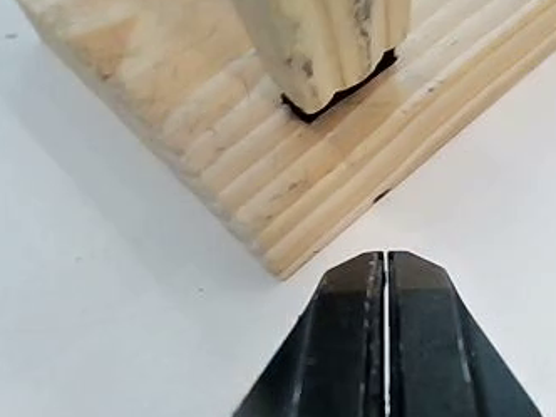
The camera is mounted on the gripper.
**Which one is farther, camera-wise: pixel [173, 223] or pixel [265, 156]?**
Pixel [173, 223]

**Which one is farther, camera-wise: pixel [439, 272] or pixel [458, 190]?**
Pixel [458, 190]

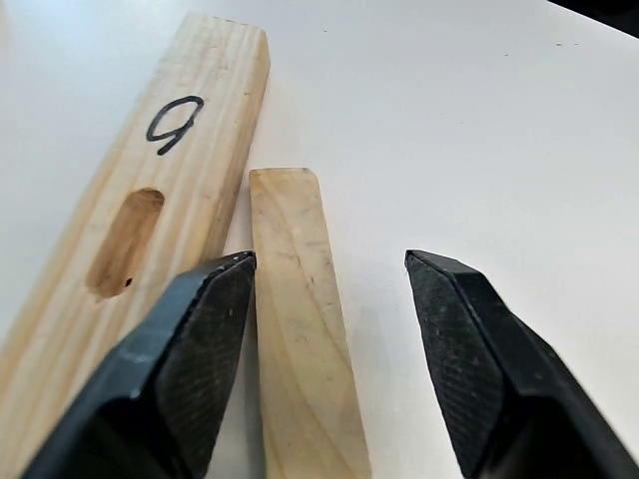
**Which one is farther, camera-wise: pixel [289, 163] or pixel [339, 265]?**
Pixel [289, 163]

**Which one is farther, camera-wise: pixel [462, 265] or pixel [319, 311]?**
Pixel [319, 311]

